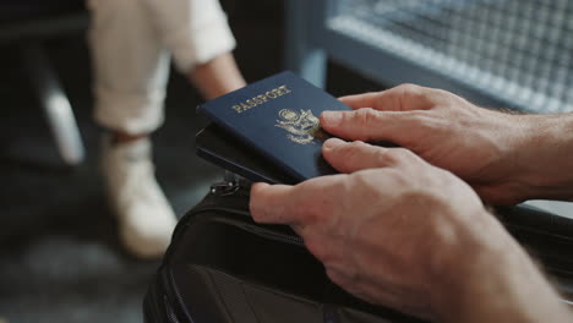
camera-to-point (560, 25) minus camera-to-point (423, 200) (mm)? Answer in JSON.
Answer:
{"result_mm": 505}
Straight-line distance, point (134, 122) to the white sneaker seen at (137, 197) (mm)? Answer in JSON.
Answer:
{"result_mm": 126}
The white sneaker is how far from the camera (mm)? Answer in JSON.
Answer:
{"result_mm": 1232}
